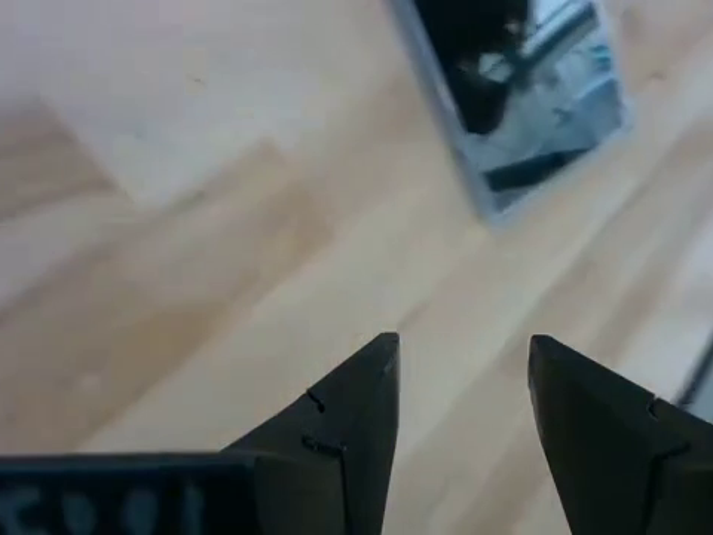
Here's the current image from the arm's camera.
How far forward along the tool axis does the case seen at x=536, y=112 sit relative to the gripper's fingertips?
About 6.4 inches
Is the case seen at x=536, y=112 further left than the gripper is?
No
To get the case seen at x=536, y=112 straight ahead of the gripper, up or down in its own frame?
Up
